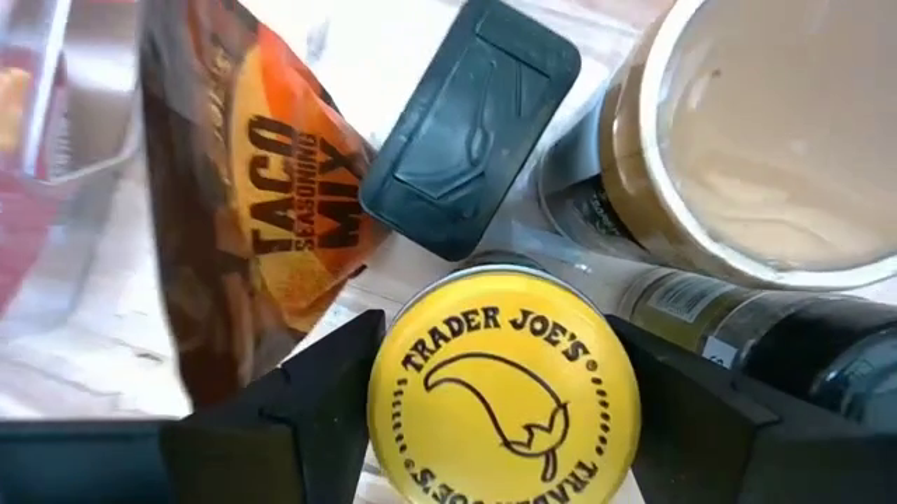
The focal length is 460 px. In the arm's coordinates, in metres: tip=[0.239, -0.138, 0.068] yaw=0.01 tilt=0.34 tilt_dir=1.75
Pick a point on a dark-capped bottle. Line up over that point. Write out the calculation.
Dark-capped bottle: pixel (806, 339)
Spot straight below the gripper: (493, 332)
Offset right in the picture ≈ 0.062 m
Offset up in the picture ≈ 0.002 m
Picture right, in the arm's axes = (cos(yaw), sin(yaw)) = (cos(0.01), sin(0.01)) = (1.000, 0.010)
Picture up, in the arm's axes = (-sin(yaw), cos(yaw)) = (-0.010, 1.000)
Move = offset right × picture right + offset up × picture up = 0.062 × (1.000, 0.010) + 0.002 × (-0.010, 1.000) = (0.062, 0.003) m
Goal = tip + move = (0.239, -0.138) + (0.062, 0.003) = (0.301, -0.135) m
Length of the move = √(0.062² + 0.003²) = 0.062 m
Already lined up (within 0.02 m)? 0.062 ≥ 0.02, so no
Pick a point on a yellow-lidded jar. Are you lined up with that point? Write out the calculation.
Yellow-lidded jar: pixel (506, 396)
Spot straight below the gripper: (493, 332)
Offset right in the picture ≈ 0.001 m
Offset up in the picture ≈ -0.003 m
Picture right, in the arm's axes = (cos(yaw), sin(yaw)) = (cos(0.01), sin(0.01)) = (1.000, 0.010)
Picture up, in the arm's axes = (-sin(yaw), cos(yaw)) = (-0.010, 1.000)
Move = offset right × picture right + offset up × picture up = 0.001 × (1.000, 0.010) + (-0.003) × (-0.010, 1.000) = (0.001, -0.003) m
Goal = tip + move = (0.239, -0.138) + (0.001, -0.003) = (0.240, -0.141) m
Length of the move = √(0.001² + (-0.003)²) = 0.003 m
Lined up (within 0.02 m)? 0.003 < 0.02, so yes
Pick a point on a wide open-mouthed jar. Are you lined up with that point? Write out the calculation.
Wide open-mouthed jar: pixel (771, 140)
Spot straight below the gripper: (493, 332)
Offset right in the picture ≈ 0.044 m
Offset up in the picture ≈ 0.039 m
Picture right, in the arm's axes = (cos(yaw), sin(yaw)) = (cos(0.01), sin(0.01)) = (1.000, 0.010)
Picture up, in the arm's axes = (-sin(yaw), cos(yaw)) = (-0.010, 1.000)
Move = offset right × picture right + offset up × picture up = 0.044 × (1.000, 0.010) + 0.039 × (-0.010, 1.000) = (0.044, 0.039) m
Goal = tip + move = (0.239, -0.138) + (0.044, 0.039) = (0.283, -0.099) m
Length of the move = √(0.044² + 0.039²) = 0.059 m
Lined up (within 0.02 m)? 0.059 ≥ 0.02, so no
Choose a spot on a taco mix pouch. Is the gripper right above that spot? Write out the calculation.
Taco mix pouch: pixel (266, 210)
Spot straight below the gripper: (493, 332)
Offset right in the picture ≈ -0.054 m
Offset up in the picture ≈ 0.030 m
Picture right, in the arm's axes = (cos(yaw), sin(yaw)) = (cos(0.01), sin(0.01)) = (1.000, 0.010)
Picture up, in the arm's axes = (-sin(yaw), cos(yaw)) = (-0.010, 1.000)
Move = offset right × picture right + offset up × picture up = -0.054 × (1.000, 0.010) + 0.030 × (-0.010, 1.000) = (-0.054, 0.029) m
Goal = tip + move = (0.239, -0.138) + (-0.054, 0.029) = (0.185, -0.109) m
Length of the move = √((-0.054)² + 0.029²) = 0.061 m
Lined up (within 0.02 m)? 0.061 ≥ 0.02, so no
